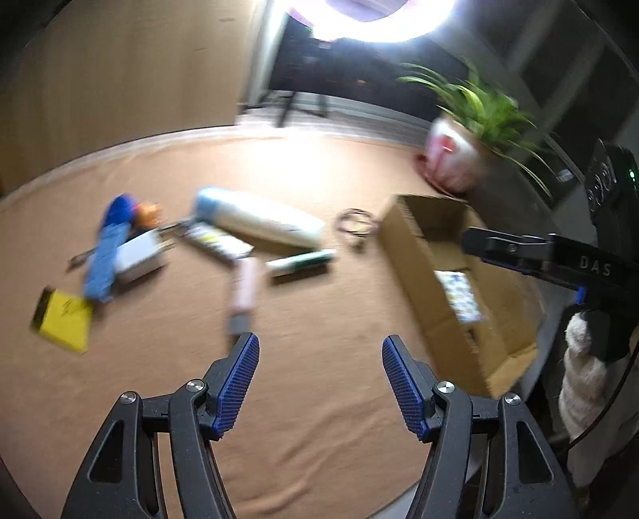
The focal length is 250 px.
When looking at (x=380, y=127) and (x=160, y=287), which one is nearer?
(x=160, y=287)

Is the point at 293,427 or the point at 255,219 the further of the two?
the point at 255,219

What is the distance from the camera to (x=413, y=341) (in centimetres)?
27.2

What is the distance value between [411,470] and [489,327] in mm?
253

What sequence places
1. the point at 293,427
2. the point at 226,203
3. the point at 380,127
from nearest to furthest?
the point at 293,427 → the point at 226,203 → the point at 380,127

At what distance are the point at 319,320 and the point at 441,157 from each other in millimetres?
430

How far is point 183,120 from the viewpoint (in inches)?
13.39

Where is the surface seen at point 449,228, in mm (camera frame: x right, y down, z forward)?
(236, -80, 404)

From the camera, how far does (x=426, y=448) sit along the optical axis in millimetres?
208

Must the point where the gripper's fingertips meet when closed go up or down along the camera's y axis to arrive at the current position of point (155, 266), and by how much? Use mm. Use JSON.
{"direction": "up", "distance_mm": 42}

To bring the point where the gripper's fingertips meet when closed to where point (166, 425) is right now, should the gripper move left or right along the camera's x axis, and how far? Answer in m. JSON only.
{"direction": "left", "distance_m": 0.052}

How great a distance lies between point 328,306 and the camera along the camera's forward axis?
10.38 inches

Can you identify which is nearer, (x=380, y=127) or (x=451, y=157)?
(x=451, y=157)

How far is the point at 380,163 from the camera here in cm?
46.8

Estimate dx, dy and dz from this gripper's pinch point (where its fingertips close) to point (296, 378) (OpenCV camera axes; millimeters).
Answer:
(-23, 63, 84)

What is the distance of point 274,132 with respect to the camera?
1.385ft

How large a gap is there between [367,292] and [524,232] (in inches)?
29.54

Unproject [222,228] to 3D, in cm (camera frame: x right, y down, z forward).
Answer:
(-11.5, -5.1, 27.0)

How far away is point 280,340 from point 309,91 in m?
0.623

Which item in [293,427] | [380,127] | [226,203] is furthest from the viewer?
[380,127]

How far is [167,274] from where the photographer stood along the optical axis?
0.732 feet

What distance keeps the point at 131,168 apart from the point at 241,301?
0.289 m

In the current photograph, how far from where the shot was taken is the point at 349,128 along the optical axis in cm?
53.1

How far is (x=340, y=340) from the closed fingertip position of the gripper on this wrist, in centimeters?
12.3

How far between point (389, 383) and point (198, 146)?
17.26 inches

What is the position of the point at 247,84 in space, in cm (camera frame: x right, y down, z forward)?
(-16.6, -42.4, 42.2)

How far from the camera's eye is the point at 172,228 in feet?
0.812
